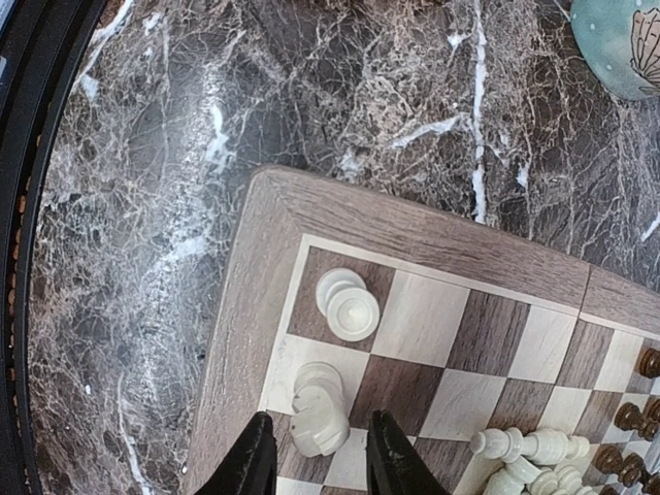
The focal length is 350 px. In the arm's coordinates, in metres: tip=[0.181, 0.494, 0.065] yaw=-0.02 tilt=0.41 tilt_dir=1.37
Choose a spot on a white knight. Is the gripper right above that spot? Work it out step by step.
White knight: pixel (315, 403)
Going straight down, the gripper lands at: (321, 427)
Offset right in the image ≈ -0.002 m
Offset up in the image ≈ 0.009 m
Image right, in the arm's axes = (cos(yaw), sin(yaw)) = (cos(-0.02), sin(-0.02)) = (1.000, -0.020)
Image up, in the arm's axes = (-sin(yaw), cos(yaw)) = (0.020, 1.000)
Move = offset right × image right + offset up × image up = -0.002 × (1.000, -0.020) + 0.009 × (0.020, 1.000) = (-0.002, 0.009) m
Target = tip + move = (0.181, 0.494) + (-0.002, 0.009) = (0.179, 0.503) m
Length of the move = √((-0.002)² + 0.009²) = 0.009 m
Lined up (within 0.02 m)? 0.009 < 0.02, so yes
